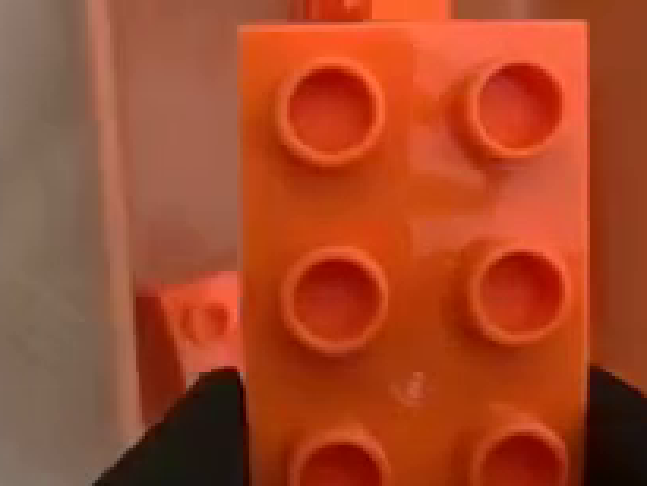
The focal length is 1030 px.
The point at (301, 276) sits 9.1 centimeters from the camera.
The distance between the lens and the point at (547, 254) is 9.1 centimeters.
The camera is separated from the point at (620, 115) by 24.4 centimeters.
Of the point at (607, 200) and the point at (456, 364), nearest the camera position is the point at (456, 364).
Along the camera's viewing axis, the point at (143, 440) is 8.7 centimeters out.
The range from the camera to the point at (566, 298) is 9.2 centimeters.
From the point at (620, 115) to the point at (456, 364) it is 16.7 centimeters.
